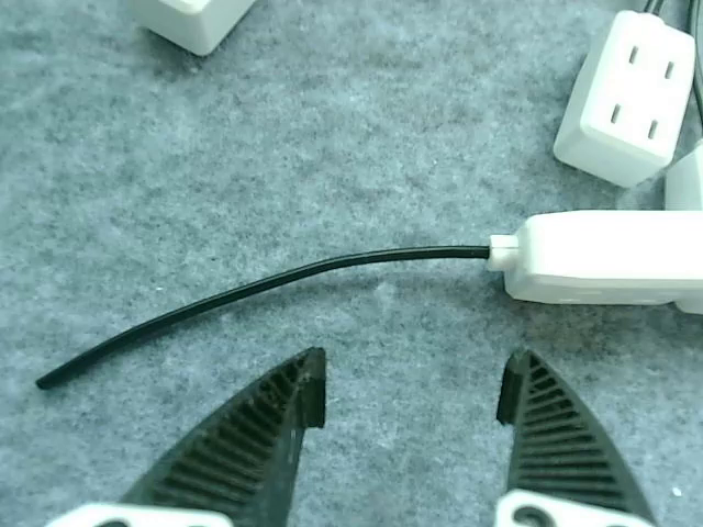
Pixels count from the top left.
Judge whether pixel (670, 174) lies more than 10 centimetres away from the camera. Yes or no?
yes

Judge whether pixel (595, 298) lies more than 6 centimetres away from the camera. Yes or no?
yes

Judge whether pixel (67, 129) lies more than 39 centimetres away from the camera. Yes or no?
no

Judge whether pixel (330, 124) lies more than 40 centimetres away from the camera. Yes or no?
no

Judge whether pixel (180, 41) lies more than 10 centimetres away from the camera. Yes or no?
yes

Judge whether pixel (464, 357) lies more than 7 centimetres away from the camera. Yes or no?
yes

